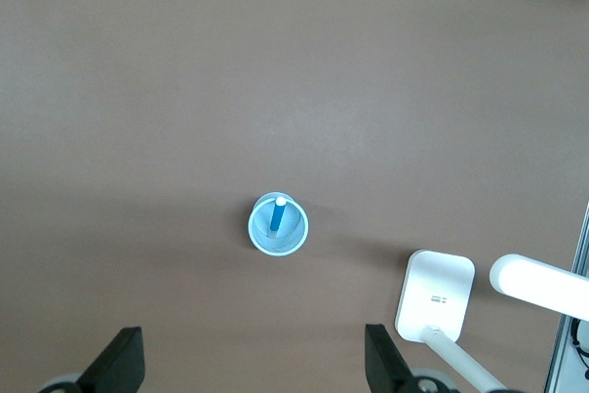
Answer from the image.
From the fingertips, the distance to the blue cup comes to 42 cm.
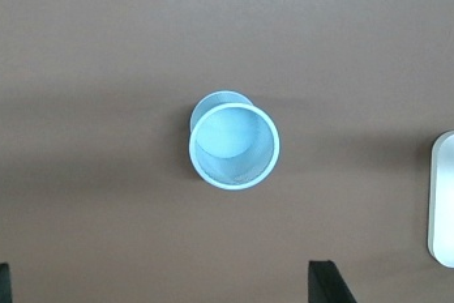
From the fingertips, the distance to the blue cup at (232, 143) comes to 43 cm.
